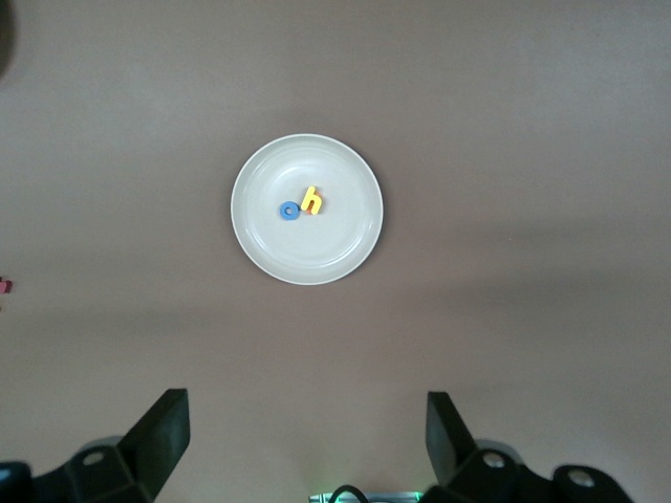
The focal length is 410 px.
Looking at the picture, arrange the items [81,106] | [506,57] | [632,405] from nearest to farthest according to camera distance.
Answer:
[506,57] < [81,106] < [632,405]

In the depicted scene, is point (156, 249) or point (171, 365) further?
point (171, 365)

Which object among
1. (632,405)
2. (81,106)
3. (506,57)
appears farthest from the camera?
(632,405)

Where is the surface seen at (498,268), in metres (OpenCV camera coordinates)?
(0.223, 0.022, 0.563)

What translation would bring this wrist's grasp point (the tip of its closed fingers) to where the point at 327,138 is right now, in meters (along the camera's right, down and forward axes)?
(-0.002, -0.201, 0.339)

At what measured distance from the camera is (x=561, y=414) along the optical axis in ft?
2.027

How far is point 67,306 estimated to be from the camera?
0.605m

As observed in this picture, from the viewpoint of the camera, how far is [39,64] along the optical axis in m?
0.517

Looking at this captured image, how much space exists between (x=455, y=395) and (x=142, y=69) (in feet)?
2.076

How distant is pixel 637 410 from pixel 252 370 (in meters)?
0.590

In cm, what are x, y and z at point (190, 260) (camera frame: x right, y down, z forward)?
(-21.1, 1.0, 57.8)

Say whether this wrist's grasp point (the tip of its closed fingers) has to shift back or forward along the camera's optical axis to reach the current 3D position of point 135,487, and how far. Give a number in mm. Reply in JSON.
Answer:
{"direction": "back", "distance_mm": 73}

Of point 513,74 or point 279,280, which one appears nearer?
point 513,74

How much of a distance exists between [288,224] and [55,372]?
0.450 metres

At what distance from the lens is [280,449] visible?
0.655m

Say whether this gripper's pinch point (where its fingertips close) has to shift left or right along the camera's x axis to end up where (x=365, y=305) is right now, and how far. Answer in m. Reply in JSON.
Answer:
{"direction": "right", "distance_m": 0.050}

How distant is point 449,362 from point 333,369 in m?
0.173

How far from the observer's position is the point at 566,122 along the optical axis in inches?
20.15

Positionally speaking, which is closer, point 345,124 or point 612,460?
point 345,124

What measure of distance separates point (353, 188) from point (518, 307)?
291 mm

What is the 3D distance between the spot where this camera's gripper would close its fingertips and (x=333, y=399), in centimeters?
49.3

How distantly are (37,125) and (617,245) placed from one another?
2.622 feet

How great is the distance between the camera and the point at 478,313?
1.908ft

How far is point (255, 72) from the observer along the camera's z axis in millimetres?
511

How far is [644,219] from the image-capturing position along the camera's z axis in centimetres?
53.9

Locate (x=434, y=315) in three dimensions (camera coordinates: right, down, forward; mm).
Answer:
(139, 91, 585)

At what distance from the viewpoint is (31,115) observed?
53.3cm
